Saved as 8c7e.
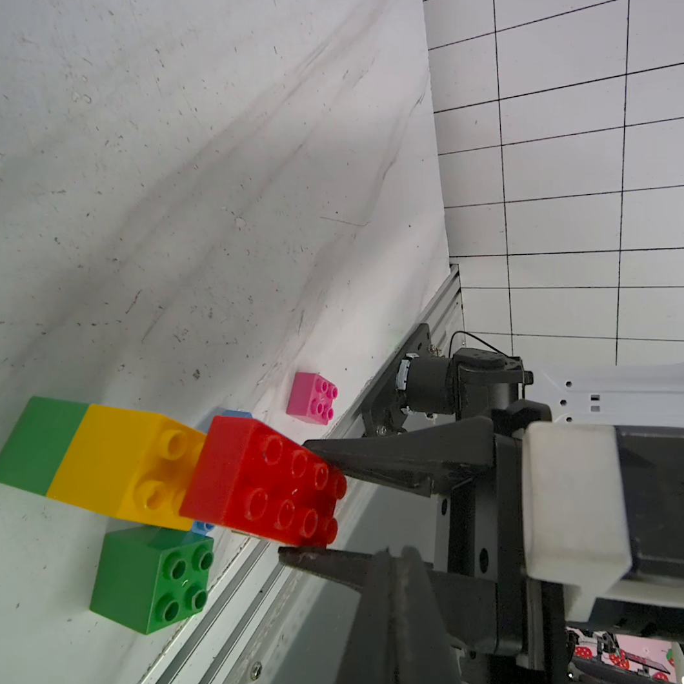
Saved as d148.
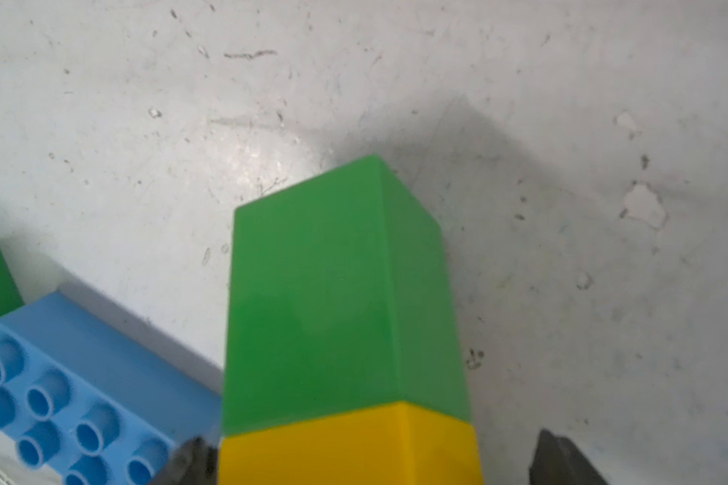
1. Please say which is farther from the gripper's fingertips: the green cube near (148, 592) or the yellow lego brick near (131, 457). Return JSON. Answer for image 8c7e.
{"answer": "green cube"}
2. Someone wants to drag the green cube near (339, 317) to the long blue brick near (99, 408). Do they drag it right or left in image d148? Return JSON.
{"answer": "left"}
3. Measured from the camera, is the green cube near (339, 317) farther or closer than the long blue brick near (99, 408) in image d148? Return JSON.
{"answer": "closer"}
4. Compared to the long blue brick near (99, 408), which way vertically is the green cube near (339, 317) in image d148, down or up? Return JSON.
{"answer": "up"}
